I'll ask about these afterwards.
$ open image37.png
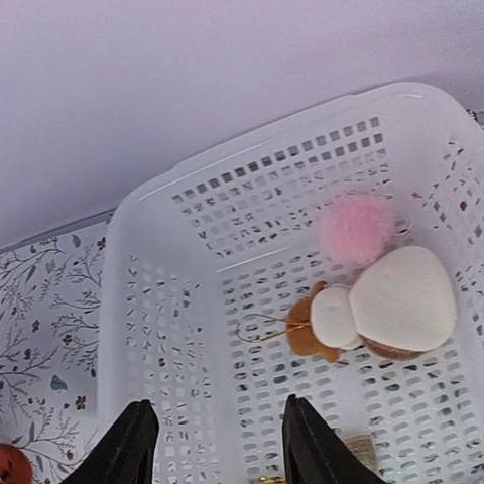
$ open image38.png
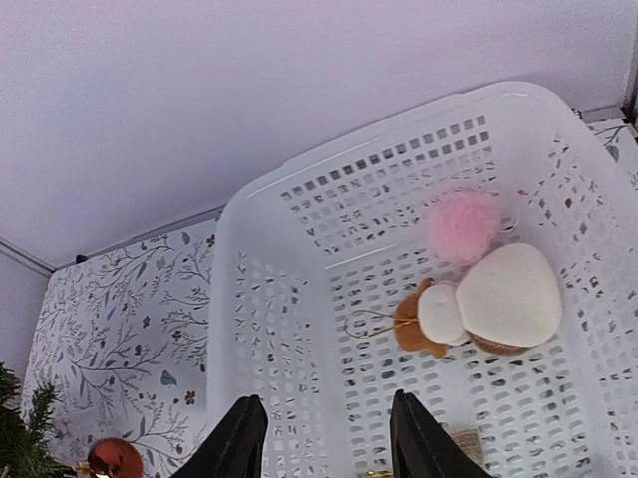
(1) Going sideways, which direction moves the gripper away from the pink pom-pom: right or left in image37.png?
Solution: Left.
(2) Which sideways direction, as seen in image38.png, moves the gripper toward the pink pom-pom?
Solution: Right.
